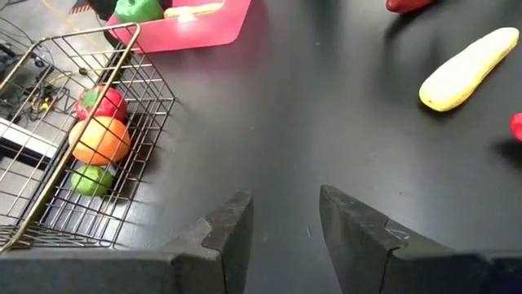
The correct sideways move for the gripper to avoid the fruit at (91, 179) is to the right.
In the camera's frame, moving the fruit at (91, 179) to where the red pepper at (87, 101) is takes 5.5cm to the left, 10.7cm up and 7.4cm forward.
